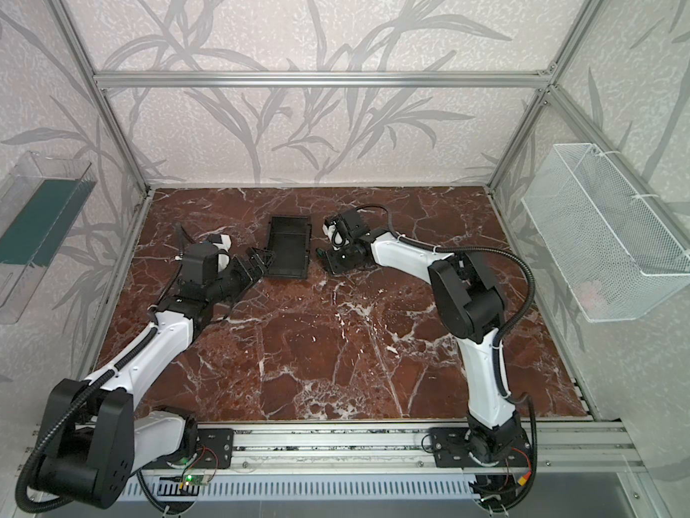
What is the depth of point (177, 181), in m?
1.269
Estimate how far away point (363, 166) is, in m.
1.225
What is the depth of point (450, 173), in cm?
125.4
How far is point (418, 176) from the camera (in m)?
1.265
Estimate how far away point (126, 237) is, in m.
1.163
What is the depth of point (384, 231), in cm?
77.8
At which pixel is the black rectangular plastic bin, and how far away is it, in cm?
(272, 261), 80.4 cm
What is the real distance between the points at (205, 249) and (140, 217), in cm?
61.3
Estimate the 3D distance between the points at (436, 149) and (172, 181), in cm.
88.7
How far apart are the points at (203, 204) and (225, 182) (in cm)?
12.7
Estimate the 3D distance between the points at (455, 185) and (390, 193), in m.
0.236
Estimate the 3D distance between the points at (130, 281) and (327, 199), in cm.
63.5
